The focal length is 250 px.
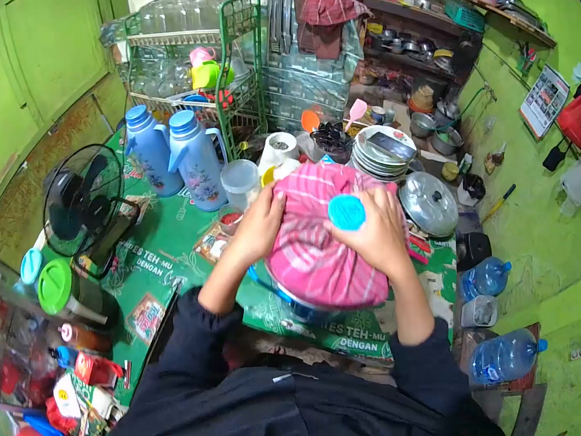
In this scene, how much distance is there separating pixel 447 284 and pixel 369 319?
1.044ft

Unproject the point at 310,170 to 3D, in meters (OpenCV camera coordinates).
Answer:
(0.035, -0.084, 0.438)

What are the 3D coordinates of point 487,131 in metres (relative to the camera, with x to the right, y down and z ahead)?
(1.806, -0.763, 1.664)

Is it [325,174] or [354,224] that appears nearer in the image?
[354,224]

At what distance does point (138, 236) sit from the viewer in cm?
78.6

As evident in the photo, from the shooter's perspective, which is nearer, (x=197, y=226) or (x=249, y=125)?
(x=197, y=226)

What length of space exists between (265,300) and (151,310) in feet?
1.176

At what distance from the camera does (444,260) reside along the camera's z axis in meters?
0.769

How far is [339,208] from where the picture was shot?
375mm

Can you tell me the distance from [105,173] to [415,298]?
0.866 metres

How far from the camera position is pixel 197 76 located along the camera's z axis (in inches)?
25.27

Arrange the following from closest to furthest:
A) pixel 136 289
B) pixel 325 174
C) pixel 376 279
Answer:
pixel 376 279 → pixel 325 174 → pixel 136 289

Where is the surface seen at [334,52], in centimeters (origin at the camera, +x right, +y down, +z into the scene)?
(13.2, -49.5, 62.5)

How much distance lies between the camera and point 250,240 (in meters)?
0.347

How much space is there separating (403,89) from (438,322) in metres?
3.188

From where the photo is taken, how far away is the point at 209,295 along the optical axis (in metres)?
0.337

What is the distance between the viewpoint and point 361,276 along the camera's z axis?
356 mm

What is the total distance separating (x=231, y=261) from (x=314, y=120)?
69.4cm

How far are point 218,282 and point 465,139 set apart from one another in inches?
107.78

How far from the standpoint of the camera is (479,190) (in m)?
1.714

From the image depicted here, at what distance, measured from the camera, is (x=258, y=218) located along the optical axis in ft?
1.185

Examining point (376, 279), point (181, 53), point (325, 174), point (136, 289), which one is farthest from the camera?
point (181, 53)
